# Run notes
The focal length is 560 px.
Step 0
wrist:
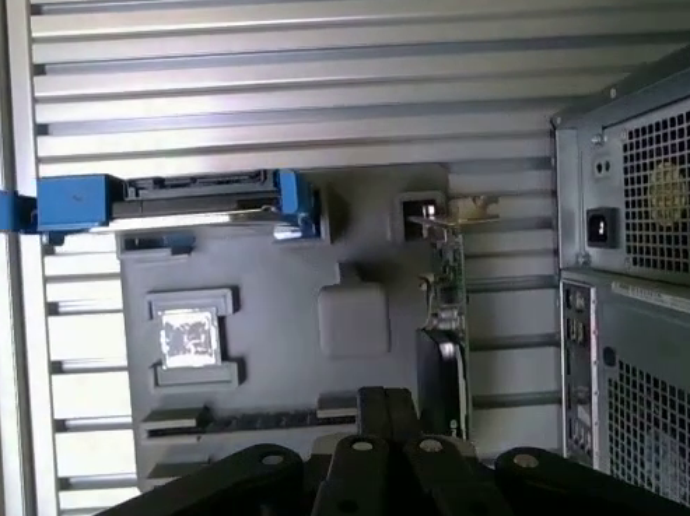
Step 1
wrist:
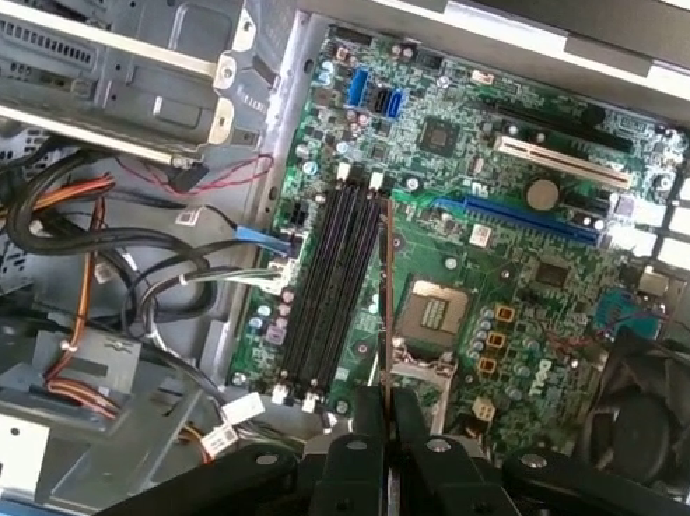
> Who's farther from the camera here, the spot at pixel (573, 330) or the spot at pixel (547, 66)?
The spot at pixel (573, 330)
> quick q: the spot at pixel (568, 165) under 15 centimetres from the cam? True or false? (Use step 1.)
False
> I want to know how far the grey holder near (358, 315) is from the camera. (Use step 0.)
22.2 centimetres
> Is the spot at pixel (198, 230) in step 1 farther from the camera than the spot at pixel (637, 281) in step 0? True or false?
True
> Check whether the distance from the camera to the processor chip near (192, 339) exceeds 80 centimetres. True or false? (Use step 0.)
False
